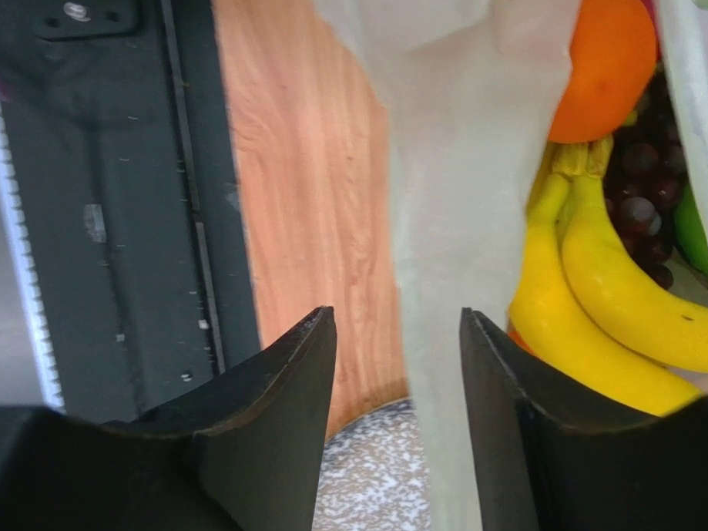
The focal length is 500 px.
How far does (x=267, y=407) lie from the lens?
79 mm

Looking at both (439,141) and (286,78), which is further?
(286,78)

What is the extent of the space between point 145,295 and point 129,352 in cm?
4.6

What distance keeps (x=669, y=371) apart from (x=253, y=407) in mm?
224

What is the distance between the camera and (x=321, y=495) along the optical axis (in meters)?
0.385

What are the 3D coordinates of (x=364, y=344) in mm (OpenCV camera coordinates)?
(9, 58, 372)

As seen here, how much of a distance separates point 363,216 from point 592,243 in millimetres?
167

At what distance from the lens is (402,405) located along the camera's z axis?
35.7cm

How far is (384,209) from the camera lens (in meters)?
0.354

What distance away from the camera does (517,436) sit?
0.068m

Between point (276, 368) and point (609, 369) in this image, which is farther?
point (609, 369)

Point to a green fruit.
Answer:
(694, 235)

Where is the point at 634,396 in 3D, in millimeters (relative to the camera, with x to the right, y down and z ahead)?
(131, 61, 221)

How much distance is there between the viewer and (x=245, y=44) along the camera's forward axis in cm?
34.2

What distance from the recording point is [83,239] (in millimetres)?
370

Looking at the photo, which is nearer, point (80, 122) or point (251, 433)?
point (251, 433)

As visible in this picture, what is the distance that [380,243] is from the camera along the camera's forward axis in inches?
14.09

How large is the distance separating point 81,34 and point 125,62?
0.032m
